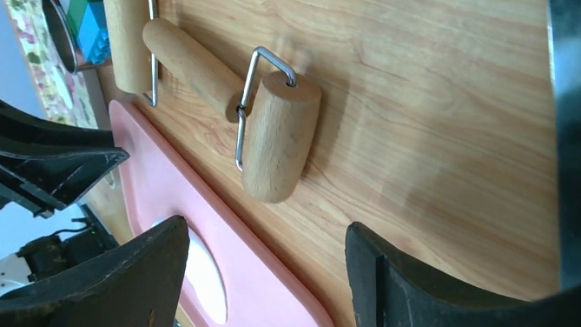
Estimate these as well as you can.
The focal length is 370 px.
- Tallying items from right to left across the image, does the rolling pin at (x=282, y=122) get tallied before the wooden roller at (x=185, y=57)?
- yes
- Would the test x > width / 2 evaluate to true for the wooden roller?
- no
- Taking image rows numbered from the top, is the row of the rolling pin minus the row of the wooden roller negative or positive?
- positive
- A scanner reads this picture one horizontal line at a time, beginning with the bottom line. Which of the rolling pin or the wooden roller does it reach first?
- the rolling pin
